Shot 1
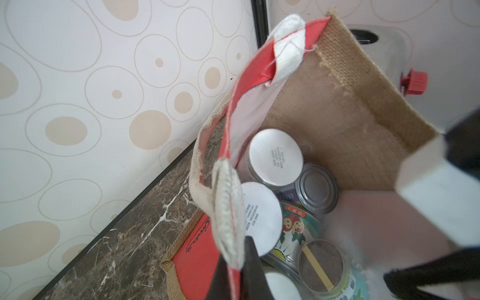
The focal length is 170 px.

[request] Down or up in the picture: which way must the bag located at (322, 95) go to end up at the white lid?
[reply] down
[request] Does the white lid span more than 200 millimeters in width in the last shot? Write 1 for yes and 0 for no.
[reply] 0
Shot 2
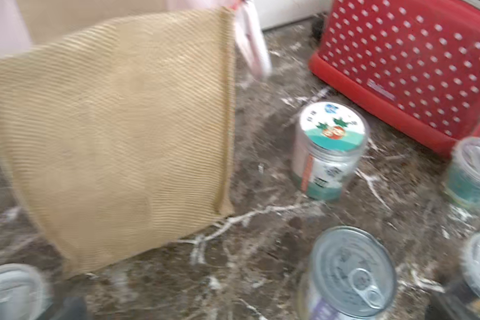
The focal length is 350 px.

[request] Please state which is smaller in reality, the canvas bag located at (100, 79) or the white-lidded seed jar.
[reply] white-lidded seed jar
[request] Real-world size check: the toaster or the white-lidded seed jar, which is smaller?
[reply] white-lidded seed jar
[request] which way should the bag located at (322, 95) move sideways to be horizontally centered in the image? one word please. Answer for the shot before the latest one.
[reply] left
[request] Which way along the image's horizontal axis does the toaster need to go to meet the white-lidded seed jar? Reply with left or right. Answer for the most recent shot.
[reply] left
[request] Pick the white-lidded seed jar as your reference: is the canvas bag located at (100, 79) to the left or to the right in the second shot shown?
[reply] left
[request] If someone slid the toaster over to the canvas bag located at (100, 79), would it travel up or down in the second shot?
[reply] down
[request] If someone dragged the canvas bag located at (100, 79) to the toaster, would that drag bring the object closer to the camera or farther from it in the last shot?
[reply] farther
